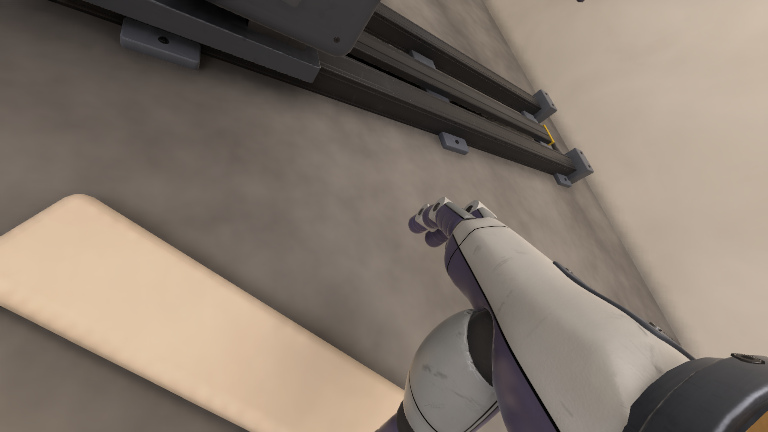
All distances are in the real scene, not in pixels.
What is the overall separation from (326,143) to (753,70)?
3.173 feet

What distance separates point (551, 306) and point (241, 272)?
228 millimetres

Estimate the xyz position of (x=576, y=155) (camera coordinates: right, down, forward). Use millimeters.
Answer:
(486, -153, 783)

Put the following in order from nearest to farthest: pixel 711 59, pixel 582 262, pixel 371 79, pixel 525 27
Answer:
pixel 371 79, pixel 582 262, pixel 711 59, pixel 525 27

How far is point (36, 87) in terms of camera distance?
0.22 m

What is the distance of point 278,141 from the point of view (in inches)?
12.89

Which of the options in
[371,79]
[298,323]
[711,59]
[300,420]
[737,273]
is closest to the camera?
[300,420]

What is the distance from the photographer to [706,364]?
2.33 inches

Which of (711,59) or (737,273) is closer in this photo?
(737,273)

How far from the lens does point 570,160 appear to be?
786 mm

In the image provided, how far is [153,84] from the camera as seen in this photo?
27.6 centimetres

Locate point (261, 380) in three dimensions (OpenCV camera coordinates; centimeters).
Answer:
(-7.9, 10.6, 20.0)

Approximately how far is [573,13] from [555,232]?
32.71 inches

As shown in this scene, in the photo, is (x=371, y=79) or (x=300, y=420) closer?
(x=300, y=420)

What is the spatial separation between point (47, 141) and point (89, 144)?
21mm

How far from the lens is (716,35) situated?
736mm

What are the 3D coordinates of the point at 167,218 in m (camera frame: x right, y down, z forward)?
(-0.162, 0.002, 0.233)

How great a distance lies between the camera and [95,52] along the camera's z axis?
0.26 metres

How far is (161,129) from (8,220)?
0.11m

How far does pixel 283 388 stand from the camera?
205 mm

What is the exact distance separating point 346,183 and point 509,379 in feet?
0.99

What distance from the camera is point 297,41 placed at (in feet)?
1.06
